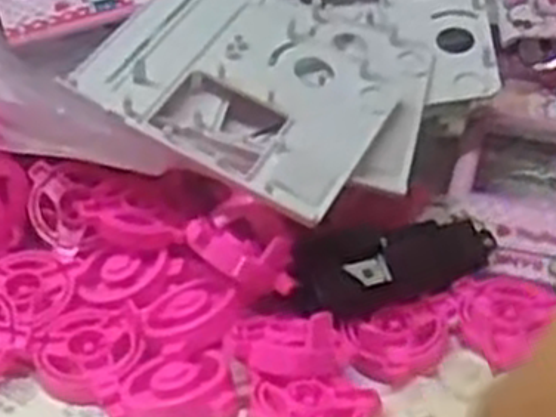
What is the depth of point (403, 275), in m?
0.508
